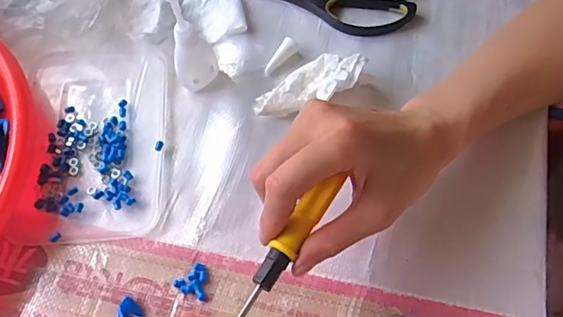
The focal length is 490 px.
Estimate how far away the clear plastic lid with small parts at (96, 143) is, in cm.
38.6
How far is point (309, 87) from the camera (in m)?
0.374
